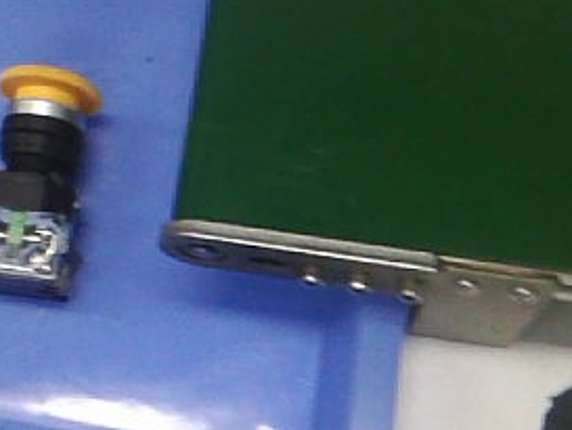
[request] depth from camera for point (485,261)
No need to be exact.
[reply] approx. 30cm
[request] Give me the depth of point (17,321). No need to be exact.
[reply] approx. 36cm
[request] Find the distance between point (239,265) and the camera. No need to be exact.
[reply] approx. 31cm
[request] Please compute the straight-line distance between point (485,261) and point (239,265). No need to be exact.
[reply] approx. 7cm
